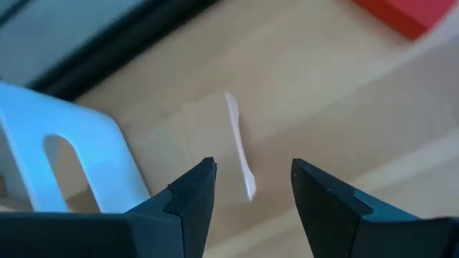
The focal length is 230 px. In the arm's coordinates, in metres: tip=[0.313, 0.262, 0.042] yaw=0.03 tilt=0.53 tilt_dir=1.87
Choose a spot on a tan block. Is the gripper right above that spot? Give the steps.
Tan block: pixel (216, 144)
Where the gripper would land: (257, 171)
Gap right in the picture ≈ -0.023 m
Gap up in the picture ≈ 0.016 m
Picture right, in the arm's axes = (cos(yaw), sin(yaw)) = (cos(0.03), sin(0.03)) = (1.000, 0.030)
Picture up, in the arm's axes = (-sin(yaw), cos(yaw)) = (-0.030, 1.000)
Move = gap right · picture right + gap up · picture up = -0.023 · (1.000, 0.030) + 0.016 · (-0.030, 1.000) = (-0.023, 0.015) m
New position = tip + move = (0.313, 0.262) + (-0.023, 0.015) = (0.290, 0.277) m
Length of the move = √((-0.023)² + 0.015²) = 0.027 m
Lined up (within 0.02 m)? 0.027 ≥ 0.02, so no
